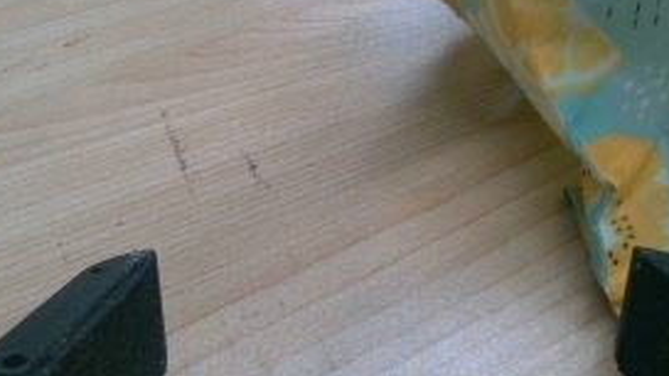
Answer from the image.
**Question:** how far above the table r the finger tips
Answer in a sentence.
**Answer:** The drop is 1.4 inches.

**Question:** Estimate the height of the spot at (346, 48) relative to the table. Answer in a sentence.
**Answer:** It's 0.0 inches up.

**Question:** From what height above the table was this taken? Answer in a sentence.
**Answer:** It's 5.4 inches up.

